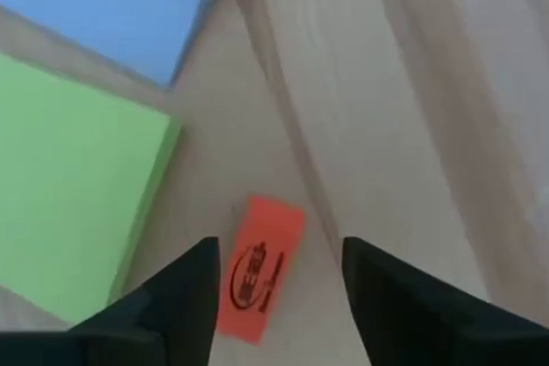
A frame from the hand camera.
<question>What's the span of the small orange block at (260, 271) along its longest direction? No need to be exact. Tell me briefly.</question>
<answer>5 centimeters or so.</answer>
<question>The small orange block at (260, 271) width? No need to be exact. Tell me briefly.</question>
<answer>Best guess: 2 centimeters.</answer>
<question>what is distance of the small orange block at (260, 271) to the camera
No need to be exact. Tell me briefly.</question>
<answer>Approximately 13 centimeters.</answer>
